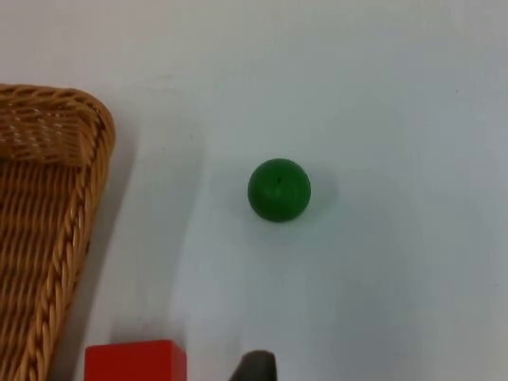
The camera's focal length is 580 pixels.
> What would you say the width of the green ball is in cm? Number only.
4.3
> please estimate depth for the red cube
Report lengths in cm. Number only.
32.8
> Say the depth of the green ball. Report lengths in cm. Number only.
39.1
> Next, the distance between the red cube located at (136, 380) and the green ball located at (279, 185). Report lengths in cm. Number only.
15.3
